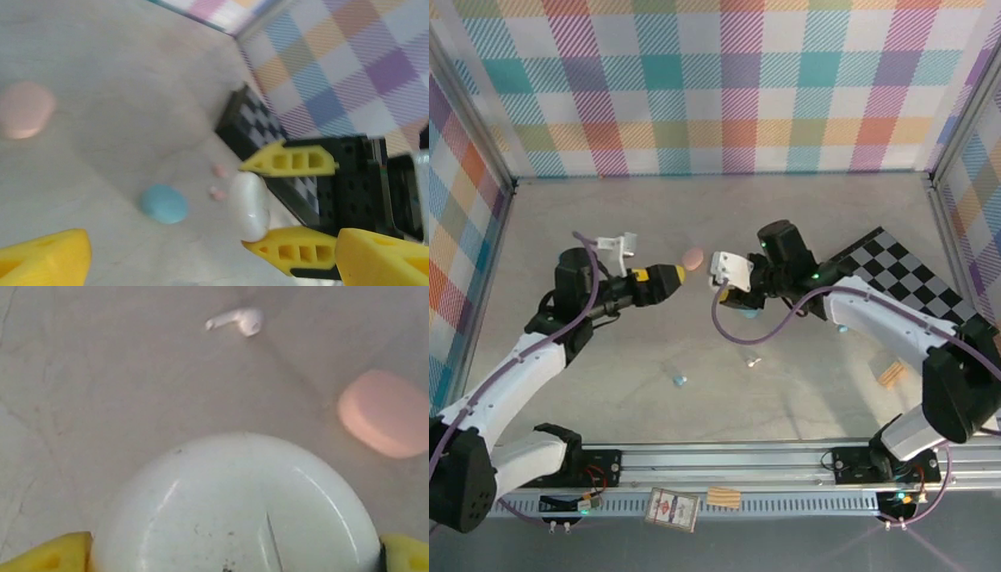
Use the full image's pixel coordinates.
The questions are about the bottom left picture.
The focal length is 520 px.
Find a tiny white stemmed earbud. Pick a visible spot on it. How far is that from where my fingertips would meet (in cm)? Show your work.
Where the fingertips would meet: at (234, 569), depth: about 9.3 cm
Tiny white stemmed earbud: at (240, 322), depth: about 31.2 cm
Forward = object depth - fingertip depth = 31.2 - 9.3 = 21.9 cm
Right of the fingertips: about 0.7 cm
Down from the fingertips: about -6.7 cm
Distance = sqrt(forward^2 + right^2 + down^2) = sqrt(21.9^2 + 0.7^2 + (-6.7)^2) = 22.9 cm
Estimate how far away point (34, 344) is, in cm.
26.9
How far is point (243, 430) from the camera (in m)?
0.289
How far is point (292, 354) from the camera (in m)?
0.319
